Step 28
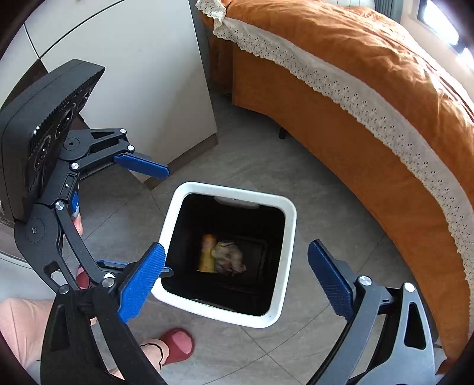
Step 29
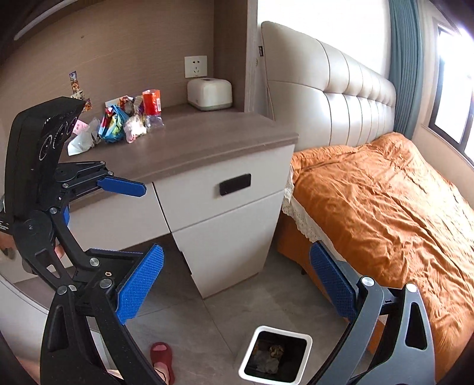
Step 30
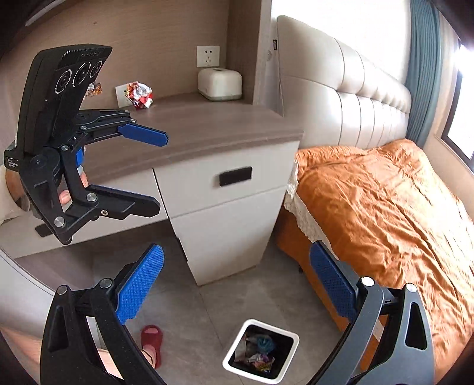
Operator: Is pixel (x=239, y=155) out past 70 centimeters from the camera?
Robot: no
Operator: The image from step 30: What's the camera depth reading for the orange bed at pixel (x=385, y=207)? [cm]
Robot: The depth of the orange bed at pixel (x=385, y=207) is 58.5 centimeters.
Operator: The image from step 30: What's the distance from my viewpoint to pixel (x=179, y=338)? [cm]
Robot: Pixel (x=179, y=338) lies at roughly 62.8 centimeters from the camera.
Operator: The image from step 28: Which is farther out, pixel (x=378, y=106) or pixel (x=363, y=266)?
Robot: Out of pixel (x=378, y=106) and pixel (x=363, y=266), the one further from the camera is pixel (x=363, y=266).
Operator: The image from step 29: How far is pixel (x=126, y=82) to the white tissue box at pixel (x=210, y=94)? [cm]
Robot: The straight-line distance between pixel (x=126, y=82) and the white tissue box at pixel (x=210, y=94) is 30.6 centimeters.
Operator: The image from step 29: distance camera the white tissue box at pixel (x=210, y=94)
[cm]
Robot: The z-distance from the camera to the white tissue box at pixel (x=210, y=94) is 46.9 centimeters.
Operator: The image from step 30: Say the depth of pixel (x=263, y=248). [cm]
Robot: Relative to the camera, pixel (x=263, y=248) sits at a depth of 75.2 centimeters.
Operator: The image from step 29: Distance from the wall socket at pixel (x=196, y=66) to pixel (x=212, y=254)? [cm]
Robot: Measured point to point, pixel (x=212, y=254) and the wall socket at pixel (x=196, y=66) are 64.4 centimeters apart.
